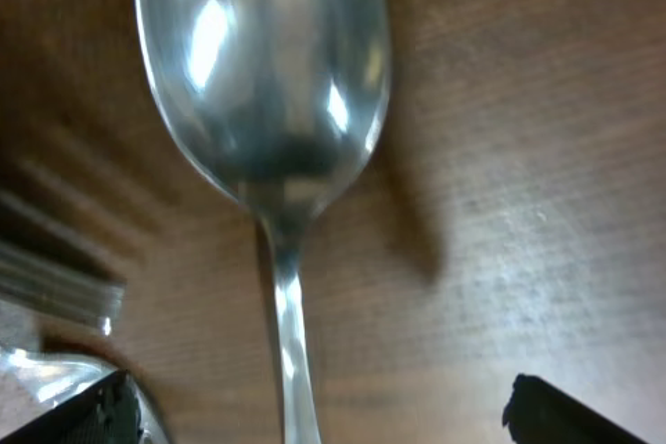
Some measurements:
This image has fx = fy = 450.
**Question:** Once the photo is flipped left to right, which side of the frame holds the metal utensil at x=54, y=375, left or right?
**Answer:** Right.

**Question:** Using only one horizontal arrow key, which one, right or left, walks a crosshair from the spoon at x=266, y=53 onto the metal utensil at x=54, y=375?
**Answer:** Left.

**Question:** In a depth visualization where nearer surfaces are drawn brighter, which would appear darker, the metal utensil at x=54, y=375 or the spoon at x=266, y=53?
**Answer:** The metal utensil.

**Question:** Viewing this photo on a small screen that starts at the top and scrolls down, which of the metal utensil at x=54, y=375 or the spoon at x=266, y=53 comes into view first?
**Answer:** The spoon.

